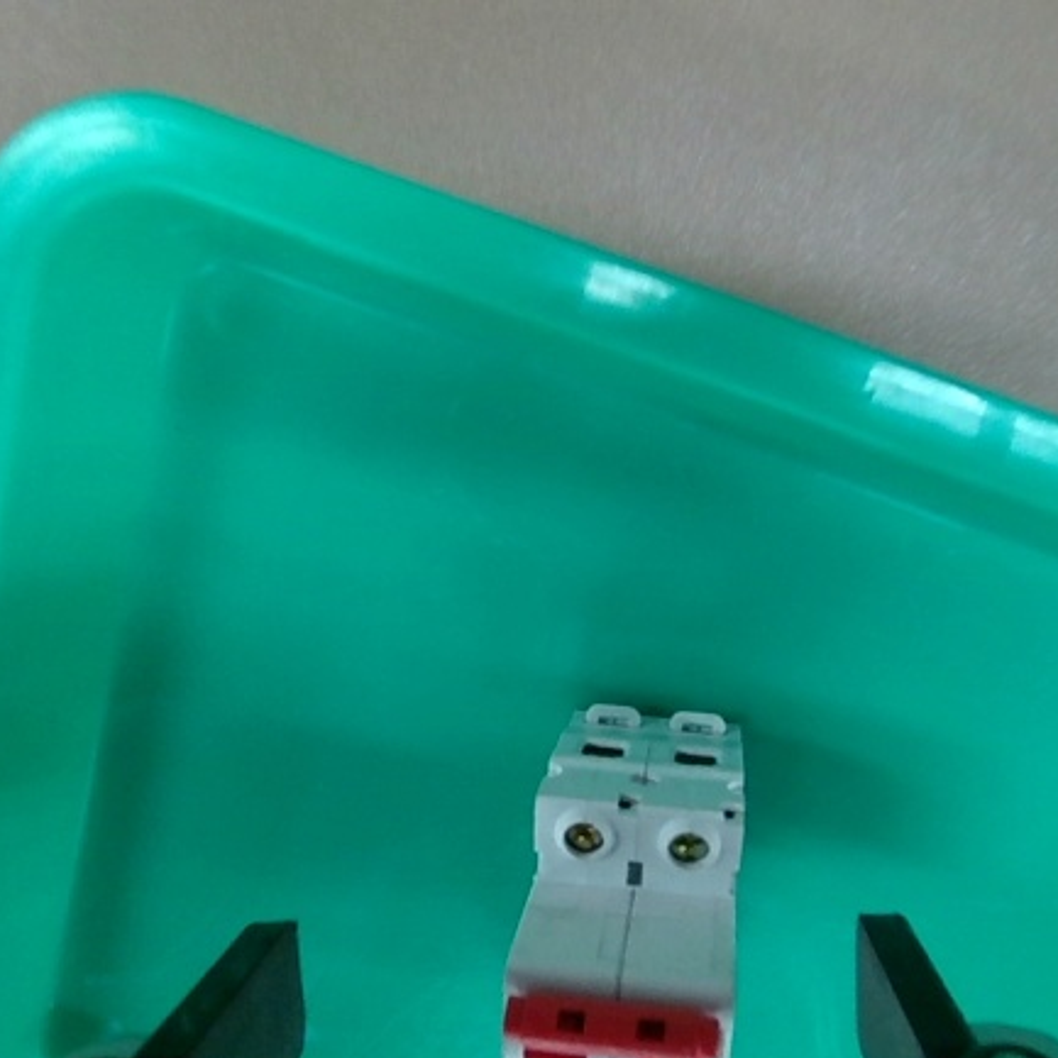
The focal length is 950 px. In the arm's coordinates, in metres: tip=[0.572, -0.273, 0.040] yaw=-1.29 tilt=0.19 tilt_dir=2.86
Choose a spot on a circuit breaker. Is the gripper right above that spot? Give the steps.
Circuit breaker: at (624, 978)
Spot straight below the gripper: (578, 934)
Error right in the image ≈ 0.010 m
Error up in the image ≈ 0.009 m (as if seen from straight overhead; perspective puts the point's pixel below the landing spot)
Image right, in the arm's axes = (cos(yaw), sin(yaw)) = (cos(-1.29), sin(-1.29)) = (0.277, -0.961)
Image up, in the arm's axes = (-sin(yaw), cos(yaw)) = (0.961, 0.277)
Move = error right × image right + error up × image up = 0.010 × (0.277, -0.961) + 0.009 × (0.961, 0.277) = (0.011, -0.007) m
Goal = tip + move = (0.572, -0.273) + (0.011, -0.007) = (0.583, -0.280) m
Length of the move = √(0.011² + (-0.007)²) = 0.013 m
Lined up (within 0.02 m)? 0.013 < 0.02, so yes
